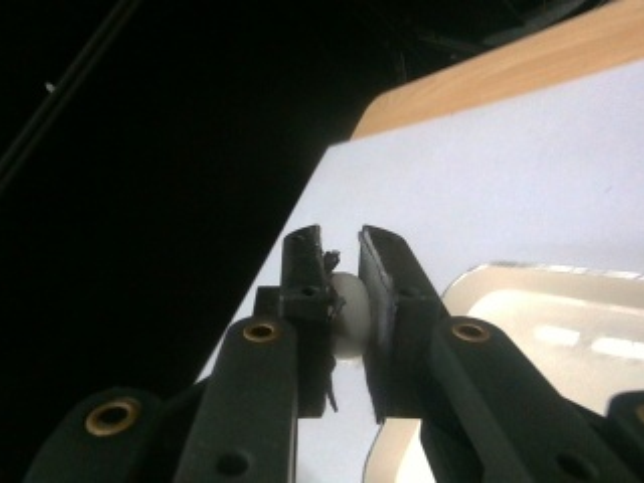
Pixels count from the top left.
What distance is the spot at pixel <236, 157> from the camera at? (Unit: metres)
1.05 metres
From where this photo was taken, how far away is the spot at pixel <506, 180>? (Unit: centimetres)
30 centimetres
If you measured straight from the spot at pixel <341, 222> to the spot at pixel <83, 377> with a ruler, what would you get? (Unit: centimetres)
81 centimetres
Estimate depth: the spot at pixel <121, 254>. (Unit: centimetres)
96 centimetres
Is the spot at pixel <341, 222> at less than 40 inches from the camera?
Yep
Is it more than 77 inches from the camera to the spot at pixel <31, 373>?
Nope
